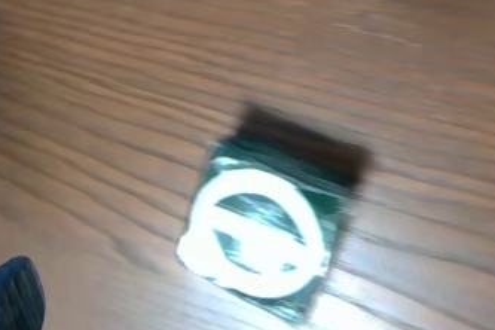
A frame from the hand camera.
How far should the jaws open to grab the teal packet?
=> Just about 2.5 inches.
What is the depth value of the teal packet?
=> About 8.0 inches.
